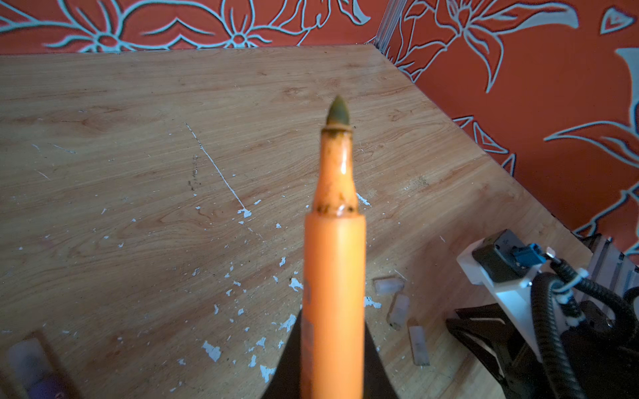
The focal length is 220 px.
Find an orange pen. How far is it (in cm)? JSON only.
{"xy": [331, 378], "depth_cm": 4.9}
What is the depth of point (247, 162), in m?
0.336
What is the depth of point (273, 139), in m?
0.374
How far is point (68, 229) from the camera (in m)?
0.232
